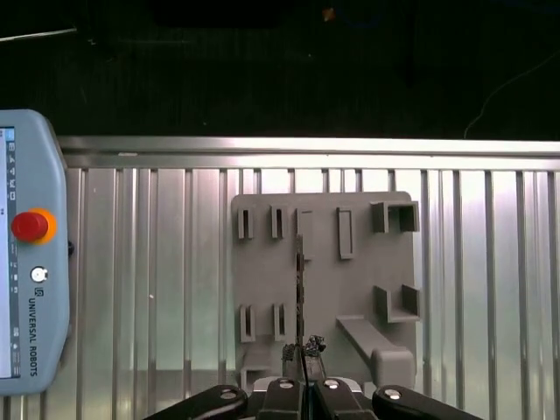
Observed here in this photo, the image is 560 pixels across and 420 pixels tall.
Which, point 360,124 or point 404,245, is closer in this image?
point 404,245

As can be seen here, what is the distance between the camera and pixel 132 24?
4.119 feet

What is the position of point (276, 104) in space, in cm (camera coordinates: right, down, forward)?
(-0.7, -39.8, 125.1)

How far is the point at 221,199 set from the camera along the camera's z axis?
40.1 centimetres

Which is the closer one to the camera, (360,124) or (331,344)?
(331,344)

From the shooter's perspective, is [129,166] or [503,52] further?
[503,52]

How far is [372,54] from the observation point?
1275 millimetres

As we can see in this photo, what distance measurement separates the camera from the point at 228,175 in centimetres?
40.2

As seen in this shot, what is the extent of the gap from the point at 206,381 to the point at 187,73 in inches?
44.79

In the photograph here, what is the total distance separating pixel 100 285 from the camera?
0.391 m

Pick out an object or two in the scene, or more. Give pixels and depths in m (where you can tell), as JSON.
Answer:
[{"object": "plate", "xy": [350, 290], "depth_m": 0.396}, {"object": "ram", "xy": [299, 293]}, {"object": "teach pendant", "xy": [26, 254], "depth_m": 0.353}]

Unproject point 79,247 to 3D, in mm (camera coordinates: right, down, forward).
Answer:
(-226, 37, 390)

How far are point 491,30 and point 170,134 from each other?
1.272 m

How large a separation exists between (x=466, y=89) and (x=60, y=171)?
1.382 m

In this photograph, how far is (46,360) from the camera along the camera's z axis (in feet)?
1.153

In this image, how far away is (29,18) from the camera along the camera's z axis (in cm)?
121.9

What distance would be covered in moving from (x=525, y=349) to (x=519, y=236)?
0.135 m

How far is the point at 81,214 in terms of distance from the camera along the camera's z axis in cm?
39.6
